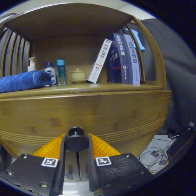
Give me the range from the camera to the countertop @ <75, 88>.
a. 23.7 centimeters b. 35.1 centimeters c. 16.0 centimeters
c. 16.0 centimeters
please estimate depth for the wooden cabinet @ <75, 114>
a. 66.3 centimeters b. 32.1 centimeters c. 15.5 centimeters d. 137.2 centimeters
c. 15.5 centimeters
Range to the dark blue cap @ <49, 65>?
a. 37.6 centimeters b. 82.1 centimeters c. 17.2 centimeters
a. 37.6 centimeters
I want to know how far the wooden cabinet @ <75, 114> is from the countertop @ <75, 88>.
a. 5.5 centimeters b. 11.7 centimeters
a. 5.5 centimeters
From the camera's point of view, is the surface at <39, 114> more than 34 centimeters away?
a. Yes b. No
b. No
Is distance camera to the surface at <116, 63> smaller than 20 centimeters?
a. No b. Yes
a. No
